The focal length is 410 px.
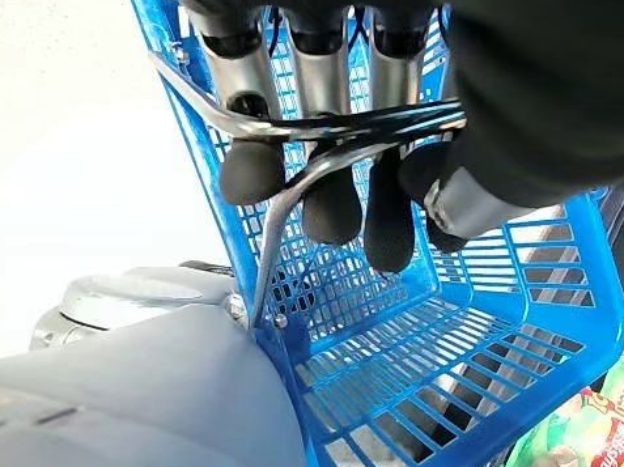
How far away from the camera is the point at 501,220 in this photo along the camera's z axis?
9.5 cm

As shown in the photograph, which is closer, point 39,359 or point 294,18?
point 294,18

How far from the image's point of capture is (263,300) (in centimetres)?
20.7

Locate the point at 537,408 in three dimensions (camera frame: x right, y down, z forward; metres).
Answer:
(0.168, 0.131, 0.299)

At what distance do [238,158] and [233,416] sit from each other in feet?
0.33

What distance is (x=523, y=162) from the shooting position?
7.0 cm

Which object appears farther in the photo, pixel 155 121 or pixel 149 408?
pixel 155 121

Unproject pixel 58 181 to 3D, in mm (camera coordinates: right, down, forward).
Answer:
(-463, -96, 775)

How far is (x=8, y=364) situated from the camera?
0.16m

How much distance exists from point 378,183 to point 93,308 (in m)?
0.26

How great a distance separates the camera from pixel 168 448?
0.13 m

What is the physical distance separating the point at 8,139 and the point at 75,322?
2.029 feet

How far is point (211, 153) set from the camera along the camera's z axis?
0.736 feet

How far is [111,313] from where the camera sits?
30.5 cm

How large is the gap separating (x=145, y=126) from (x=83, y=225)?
0.22 metres

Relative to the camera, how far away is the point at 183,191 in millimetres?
856

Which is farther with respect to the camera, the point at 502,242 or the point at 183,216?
the point at 183,216
